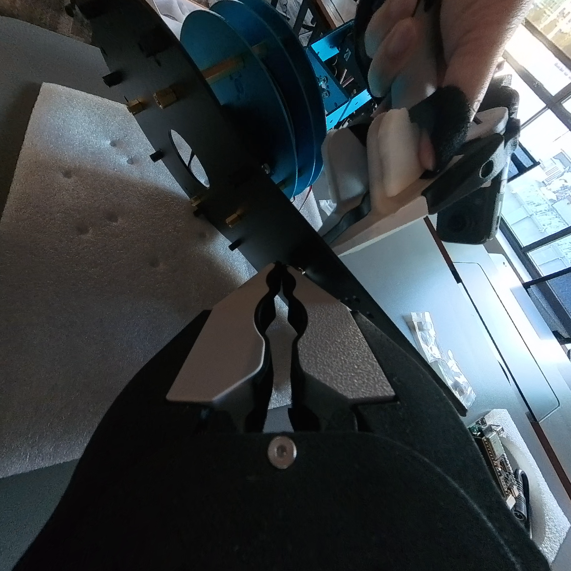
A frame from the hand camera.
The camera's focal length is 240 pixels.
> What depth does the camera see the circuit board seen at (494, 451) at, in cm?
23.2 cm
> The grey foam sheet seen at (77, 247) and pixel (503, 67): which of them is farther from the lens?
pixel (503, 67)
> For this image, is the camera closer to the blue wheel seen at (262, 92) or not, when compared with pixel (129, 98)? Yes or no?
yes
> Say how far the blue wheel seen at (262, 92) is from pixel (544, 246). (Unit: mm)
3639 mm
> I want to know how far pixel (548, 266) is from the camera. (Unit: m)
2.499 m
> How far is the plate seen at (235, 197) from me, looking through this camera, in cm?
14.3 cm
